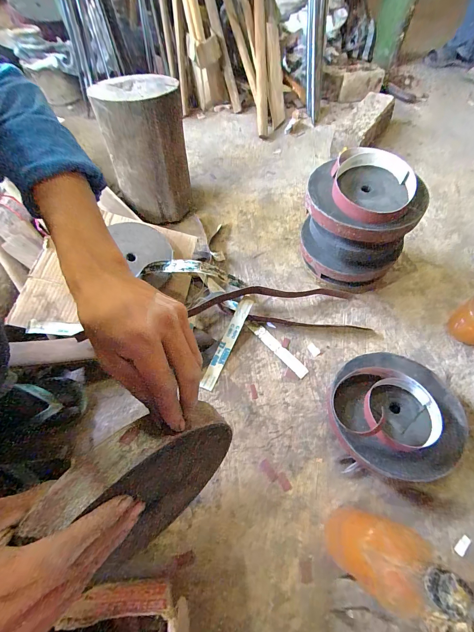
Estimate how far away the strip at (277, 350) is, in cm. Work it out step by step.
Edge pixels: (249, 322), (306, 376)
True span ≈ 17.9 cm
Span in pixels = √((306 - 249)² + (376 - 322)²) = 79 px
Focal length ≈ 280 px
Depth = focal length · true span / span in pixels = 280 · 17.9 / 79 = 63.4 cm
